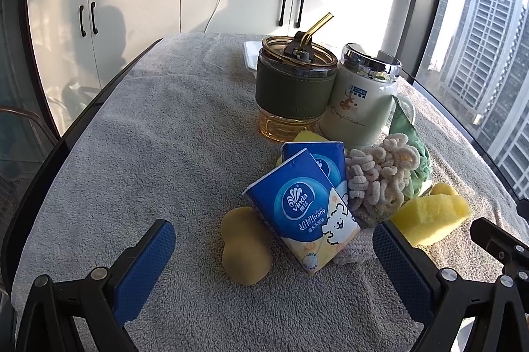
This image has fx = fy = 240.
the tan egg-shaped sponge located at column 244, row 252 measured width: 0.032 meters
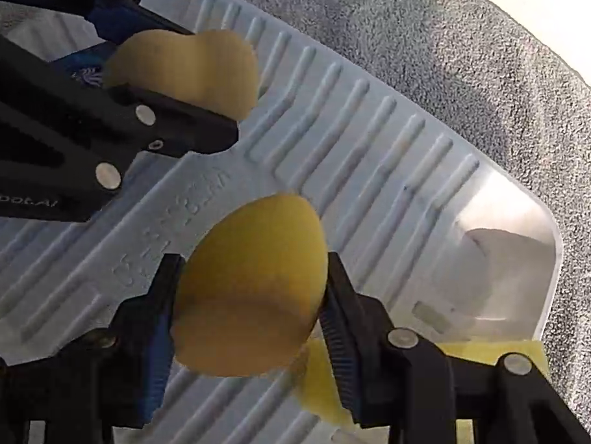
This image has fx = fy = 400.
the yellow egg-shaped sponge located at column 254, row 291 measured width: 0.036 meters
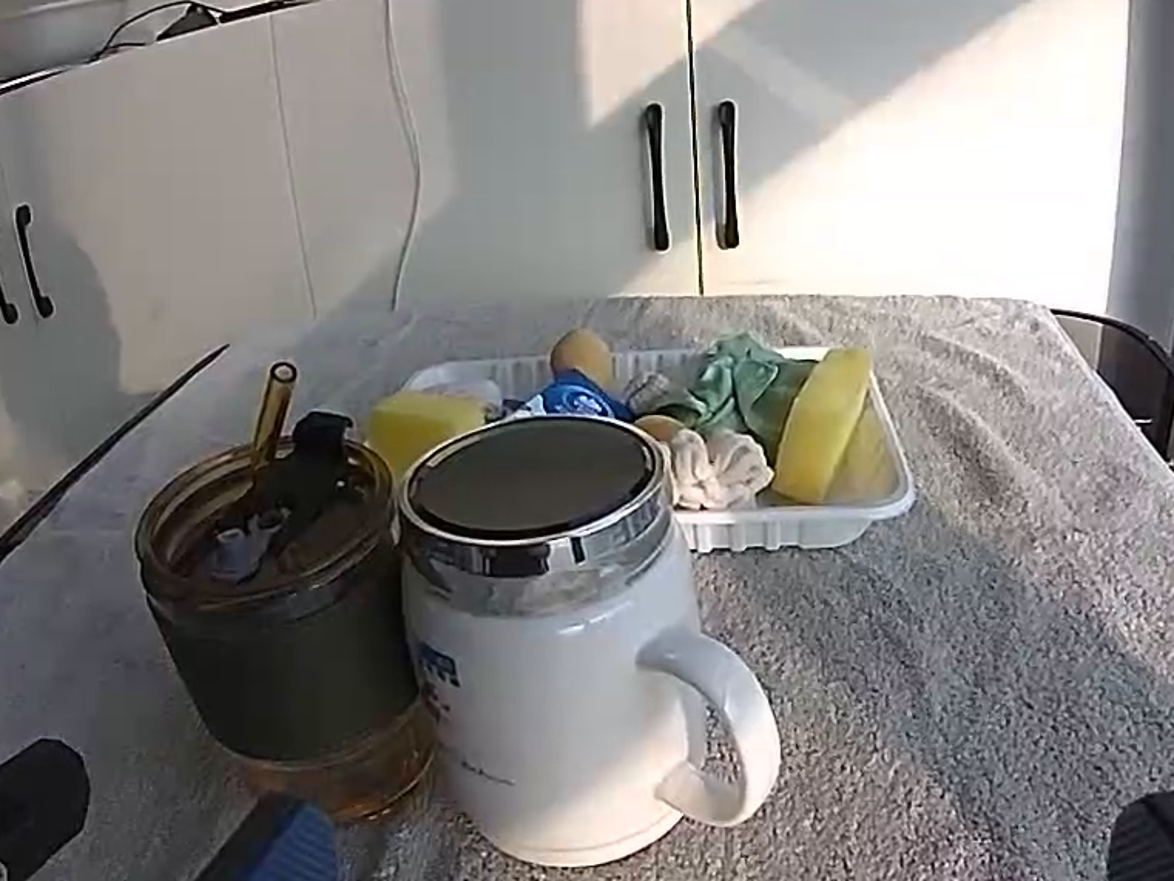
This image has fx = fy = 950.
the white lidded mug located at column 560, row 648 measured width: 0.082 meters
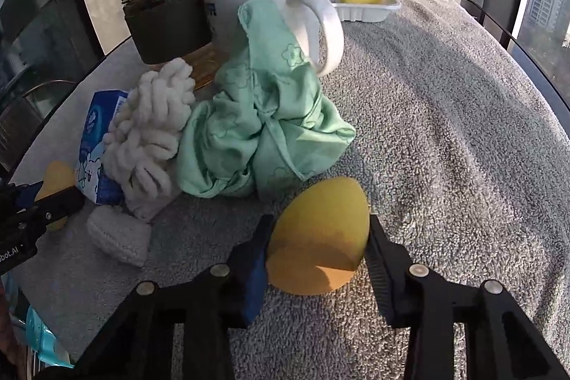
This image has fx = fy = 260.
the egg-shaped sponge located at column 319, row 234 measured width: 0.038 meters
